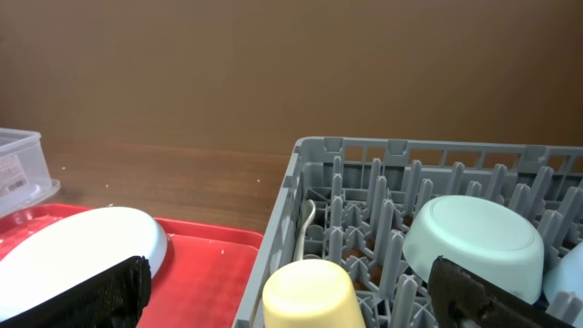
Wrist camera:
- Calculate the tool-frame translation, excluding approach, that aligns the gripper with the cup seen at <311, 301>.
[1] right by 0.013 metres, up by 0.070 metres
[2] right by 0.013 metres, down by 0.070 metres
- 2
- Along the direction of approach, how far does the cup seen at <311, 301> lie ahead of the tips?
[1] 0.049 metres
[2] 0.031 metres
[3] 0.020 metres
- 1
